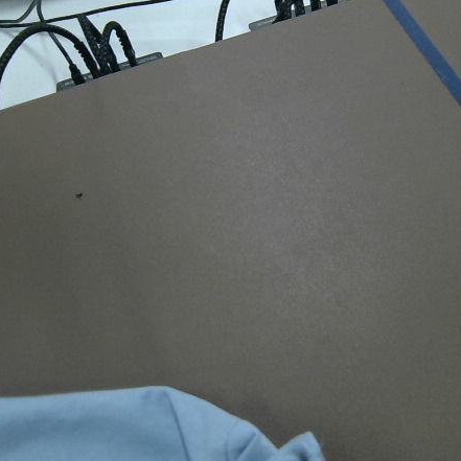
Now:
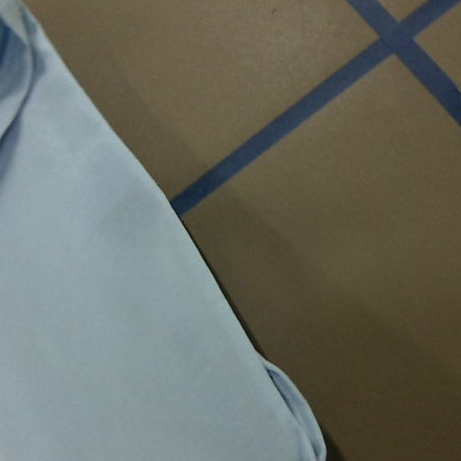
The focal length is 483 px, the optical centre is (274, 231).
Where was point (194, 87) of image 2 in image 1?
out of view
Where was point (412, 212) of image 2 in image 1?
out of view
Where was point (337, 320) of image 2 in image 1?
out of view
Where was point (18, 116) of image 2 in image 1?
out of view
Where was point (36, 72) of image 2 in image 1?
out of view
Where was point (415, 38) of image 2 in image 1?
out of view
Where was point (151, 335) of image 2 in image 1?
out of view
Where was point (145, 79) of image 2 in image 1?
out of view
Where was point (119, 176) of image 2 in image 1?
out of view
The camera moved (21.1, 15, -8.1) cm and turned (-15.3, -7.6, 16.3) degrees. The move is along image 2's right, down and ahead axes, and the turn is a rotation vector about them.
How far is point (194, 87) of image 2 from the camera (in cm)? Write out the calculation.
In image 1: out of view, so can't triangulate
Estimated depth: about 23.8 cm
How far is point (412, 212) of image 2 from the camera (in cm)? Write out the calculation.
In image 1: out of view, so can't triangulate
Estimated depth: about 19.9 cm
